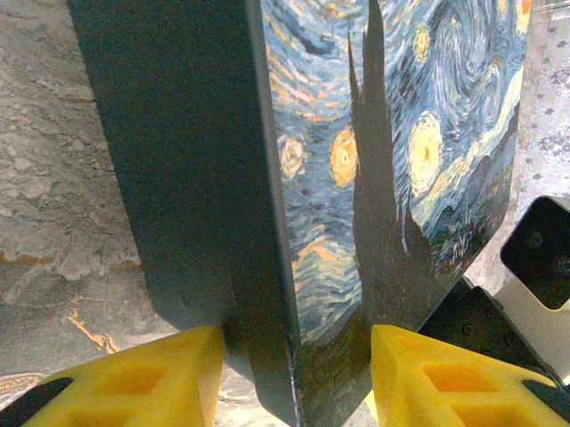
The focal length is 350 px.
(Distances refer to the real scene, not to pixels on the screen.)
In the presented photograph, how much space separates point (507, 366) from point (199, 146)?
7.3 centimetres

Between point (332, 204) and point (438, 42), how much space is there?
0.058 metres

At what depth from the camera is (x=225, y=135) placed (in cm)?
6.0

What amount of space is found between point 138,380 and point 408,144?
0.270ft

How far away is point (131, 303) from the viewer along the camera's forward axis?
4.73 inches

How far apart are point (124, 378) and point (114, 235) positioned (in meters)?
0.055

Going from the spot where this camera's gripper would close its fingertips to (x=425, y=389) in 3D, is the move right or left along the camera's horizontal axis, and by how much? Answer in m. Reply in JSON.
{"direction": "right", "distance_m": 0.022}

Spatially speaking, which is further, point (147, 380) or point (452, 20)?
point (452, 20)

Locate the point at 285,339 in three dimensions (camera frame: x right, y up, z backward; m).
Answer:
(-0.001, -0.025, -0.069)

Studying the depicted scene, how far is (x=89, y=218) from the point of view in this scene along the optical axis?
0.349 feet

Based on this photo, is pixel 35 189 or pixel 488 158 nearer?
pixel 35 189

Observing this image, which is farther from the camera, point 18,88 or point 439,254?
point 439,254

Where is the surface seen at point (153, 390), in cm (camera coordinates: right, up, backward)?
(-2.4, -3.1, -6.1)

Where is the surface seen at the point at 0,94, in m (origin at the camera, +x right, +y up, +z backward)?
(-0.073, 0.030, -0.087)

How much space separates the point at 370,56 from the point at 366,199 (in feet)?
0.097

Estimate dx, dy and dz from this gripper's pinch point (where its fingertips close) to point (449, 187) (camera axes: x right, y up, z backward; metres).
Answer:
(0.052, 0.044, -0.022)

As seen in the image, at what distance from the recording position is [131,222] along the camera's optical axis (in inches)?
4.29

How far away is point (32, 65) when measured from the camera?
91 millimetres

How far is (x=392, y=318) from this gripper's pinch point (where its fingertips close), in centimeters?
3.0

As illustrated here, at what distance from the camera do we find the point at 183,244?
3.41 inches

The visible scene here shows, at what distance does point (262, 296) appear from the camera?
69 millimetres

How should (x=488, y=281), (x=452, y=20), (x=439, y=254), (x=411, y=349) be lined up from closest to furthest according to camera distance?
(x=411, y=349)
(x=452, y=20)
(x=439, y=254)
(x=488, y=281)

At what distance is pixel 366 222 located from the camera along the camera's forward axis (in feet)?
0.261

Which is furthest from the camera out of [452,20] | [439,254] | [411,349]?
[439,254]

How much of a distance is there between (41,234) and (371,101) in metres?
0.095

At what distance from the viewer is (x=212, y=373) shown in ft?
0.279

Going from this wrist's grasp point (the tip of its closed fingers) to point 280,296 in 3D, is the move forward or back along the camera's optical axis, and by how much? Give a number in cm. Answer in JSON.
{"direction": "back", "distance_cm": 2.7}
